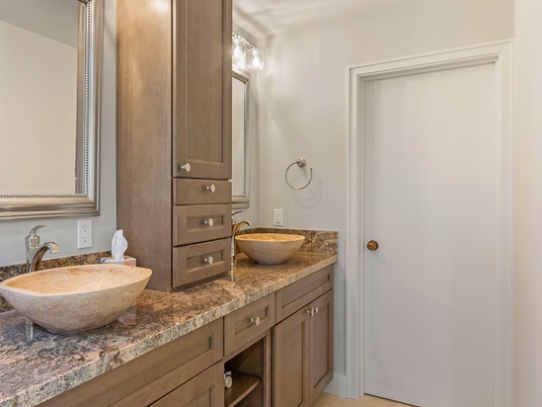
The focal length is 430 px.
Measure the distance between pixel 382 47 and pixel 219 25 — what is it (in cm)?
121

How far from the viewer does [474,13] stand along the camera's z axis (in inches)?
99.7

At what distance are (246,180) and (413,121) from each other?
111 cm

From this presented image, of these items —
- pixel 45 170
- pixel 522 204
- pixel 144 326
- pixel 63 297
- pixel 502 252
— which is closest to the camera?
pixel 63 297

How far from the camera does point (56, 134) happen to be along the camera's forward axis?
5.07 ft

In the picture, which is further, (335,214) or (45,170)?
(335,214)

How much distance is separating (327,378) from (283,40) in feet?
7.35

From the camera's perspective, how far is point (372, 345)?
2965 mm

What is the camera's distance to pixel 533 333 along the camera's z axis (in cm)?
176

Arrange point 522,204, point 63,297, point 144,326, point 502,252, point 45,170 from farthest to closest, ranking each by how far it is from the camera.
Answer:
point 502,252, point 522,204, point 45,170, point 144,326, point 63,297

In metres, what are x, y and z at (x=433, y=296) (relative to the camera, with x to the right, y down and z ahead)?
(0.96, 0.55, 2.82)

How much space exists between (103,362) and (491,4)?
2623 mm

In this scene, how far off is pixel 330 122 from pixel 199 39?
1266mm

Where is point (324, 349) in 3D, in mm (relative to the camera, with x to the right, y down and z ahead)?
(302, 870, 2746)

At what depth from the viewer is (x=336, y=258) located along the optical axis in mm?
2877

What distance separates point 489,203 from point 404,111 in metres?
0.72

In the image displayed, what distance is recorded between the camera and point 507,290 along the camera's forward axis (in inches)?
101

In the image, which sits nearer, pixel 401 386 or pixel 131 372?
pixel 131 372

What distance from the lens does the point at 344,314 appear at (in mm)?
2915

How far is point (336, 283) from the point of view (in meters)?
2.92

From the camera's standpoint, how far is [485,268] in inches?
106

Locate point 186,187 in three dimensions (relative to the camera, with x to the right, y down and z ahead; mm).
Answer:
(-360, -69, 1775)

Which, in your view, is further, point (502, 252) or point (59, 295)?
point (502, 252)
